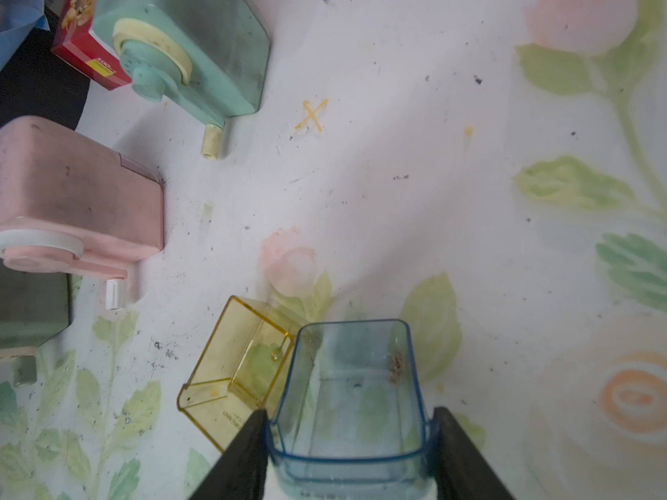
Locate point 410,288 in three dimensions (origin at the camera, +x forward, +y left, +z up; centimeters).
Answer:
(13.6, -3.9, -1.8)

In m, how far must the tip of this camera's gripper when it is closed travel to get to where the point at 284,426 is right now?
0.044

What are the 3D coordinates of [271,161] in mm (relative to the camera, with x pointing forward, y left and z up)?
(187, 40, 54)

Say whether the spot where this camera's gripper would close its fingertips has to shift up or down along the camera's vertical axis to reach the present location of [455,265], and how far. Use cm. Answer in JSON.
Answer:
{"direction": "up", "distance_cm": 4.7}

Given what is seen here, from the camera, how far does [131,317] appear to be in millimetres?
215

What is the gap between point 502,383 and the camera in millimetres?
114

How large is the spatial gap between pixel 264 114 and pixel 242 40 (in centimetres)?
3.9

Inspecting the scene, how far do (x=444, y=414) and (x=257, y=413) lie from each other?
58 mm

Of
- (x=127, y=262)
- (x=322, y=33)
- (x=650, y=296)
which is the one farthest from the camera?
(x=127, y=262)

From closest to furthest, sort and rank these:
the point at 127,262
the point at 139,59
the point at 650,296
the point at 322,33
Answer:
the point at 650,296 < the point at 139,59 < the point at 322,33 < the point at 127,262

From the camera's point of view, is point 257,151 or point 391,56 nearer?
point 391,56

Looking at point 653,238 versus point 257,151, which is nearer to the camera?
point 653,238

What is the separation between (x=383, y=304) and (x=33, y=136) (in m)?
0.204

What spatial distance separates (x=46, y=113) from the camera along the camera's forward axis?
289mm

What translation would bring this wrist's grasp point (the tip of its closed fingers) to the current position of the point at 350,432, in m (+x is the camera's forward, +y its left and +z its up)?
(0.038, -0.002, -0.027)

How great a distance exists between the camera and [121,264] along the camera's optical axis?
208 millimetres

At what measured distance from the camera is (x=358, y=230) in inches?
6.04

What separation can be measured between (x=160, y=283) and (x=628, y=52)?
28.7 centimetres

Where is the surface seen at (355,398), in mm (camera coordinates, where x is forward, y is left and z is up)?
(133, -11, -67)

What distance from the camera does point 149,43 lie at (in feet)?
0.482

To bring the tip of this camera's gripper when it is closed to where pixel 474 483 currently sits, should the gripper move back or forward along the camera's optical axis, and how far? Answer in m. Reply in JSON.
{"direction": "back", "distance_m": 0.033}

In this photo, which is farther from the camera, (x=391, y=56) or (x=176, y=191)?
(x=176, y=191)

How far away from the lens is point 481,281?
12.4cm

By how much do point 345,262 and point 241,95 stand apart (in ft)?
0.399

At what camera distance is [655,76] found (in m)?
0.112

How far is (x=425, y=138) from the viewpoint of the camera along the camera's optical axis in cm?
14.7

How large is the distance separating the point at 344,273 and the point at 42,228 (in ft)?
0.533
